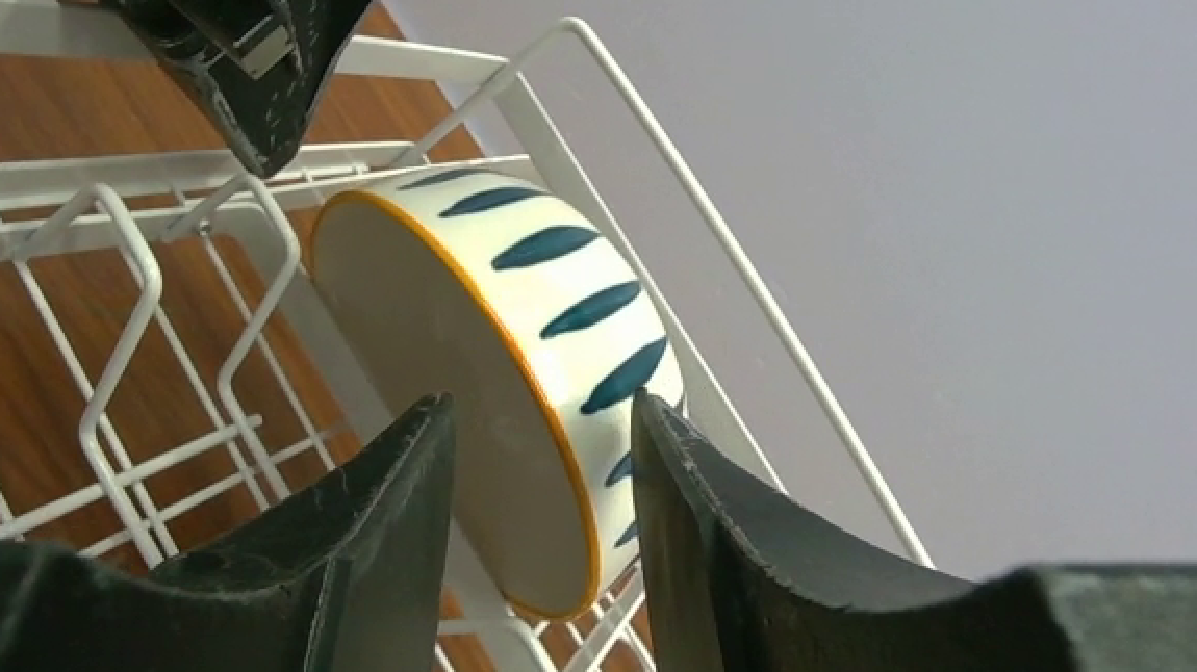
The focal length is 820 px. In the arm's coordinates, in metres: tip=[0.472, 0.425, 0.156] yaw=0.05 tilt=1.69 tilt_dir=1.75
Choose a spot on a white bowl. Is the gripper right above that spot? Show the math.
White bowl: pixel (469, 283)
Spot straight below the gripper: (539, 410)
Gap right in the image ≈ -0.019 m
Gap up in the image ≈ 0.019 m
Image right, in the arm's axes = (cos(yaw), sin(yaw)) = (cos(0.05), sin(0.05)) = (0.999, 0.050)
Image up, in the arm's axes = (-sin(yaw), cos(yaw)) = (-0.050, 0.999)
Move = gap right × image right + gap up × image up = -0.019 × (0.999, 0.050) + 0.019 × (-0.050, 0.999) = (-0.020, 0.018) m
Goal = tip + move = (0.472, 0.425) + (-0.020, 0.018) = (0.452, 0.443) m
Length of the move = √((-0.020)² + 0.018²) = 0.027 m
Lined up (within 0.02 m)? 0.027 ≥ 0.02, so no
